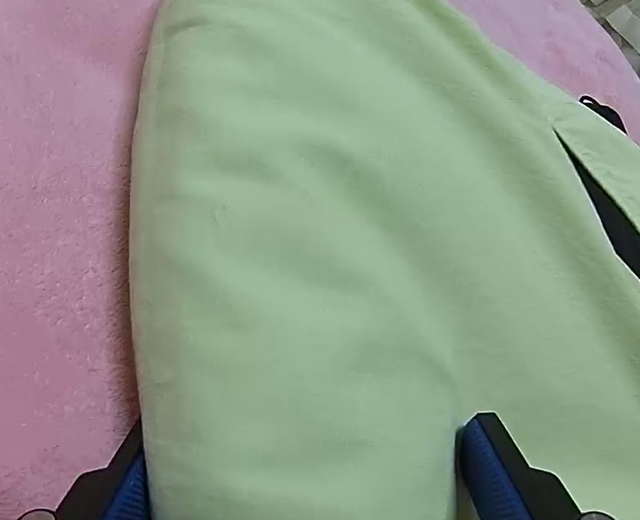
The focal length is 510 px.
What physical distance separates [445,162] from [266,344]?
0.347 ft

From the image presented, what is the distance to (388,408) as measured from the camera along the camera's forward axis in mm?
118

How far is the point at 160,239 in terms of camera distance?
0.12 metres

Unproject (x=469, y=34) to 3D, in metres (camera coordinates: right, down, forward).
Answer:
(0.073, -0.111, 0.226)

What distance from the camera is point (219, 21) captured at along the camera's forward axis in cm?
16.2

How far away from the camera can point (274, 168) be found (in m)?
0.14

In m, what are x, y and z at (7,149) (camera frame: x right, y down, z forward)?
(-0.104, -0.039, 0.145)

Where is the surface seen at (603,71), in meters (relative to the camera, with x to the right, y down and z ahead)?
(0.336, -0.228, 0.509)

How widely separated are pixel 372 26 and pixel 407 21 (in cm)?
2.3

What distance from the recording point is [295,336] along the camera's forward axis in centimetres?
11.6

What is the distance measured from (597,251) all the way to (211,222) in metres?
0.16

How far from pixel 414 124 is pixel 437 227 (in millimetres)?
44

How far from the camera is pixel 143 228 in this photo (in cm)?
12.3

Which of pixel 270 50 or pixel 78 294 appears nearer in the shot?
pixel 78 294

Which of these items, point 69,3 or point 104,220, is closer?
point 104,220

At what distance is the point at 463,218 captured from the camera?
0.570 ft

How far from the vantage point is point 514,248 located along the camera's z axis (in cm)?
17.9

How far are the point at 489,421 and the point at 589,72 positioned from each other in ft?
1.66

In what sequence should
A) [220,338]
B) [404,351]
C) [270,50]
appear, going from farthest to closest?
1. [270,50]
2. [404,351]
3. [220,338]

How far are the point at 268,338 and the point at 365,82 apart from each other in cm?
11.2

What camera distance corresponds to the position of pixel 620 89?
0.51 m

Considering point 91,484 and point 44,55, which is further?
point 44,55

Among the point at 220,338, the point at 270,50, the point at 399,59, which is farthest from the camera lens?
the point at 399,59
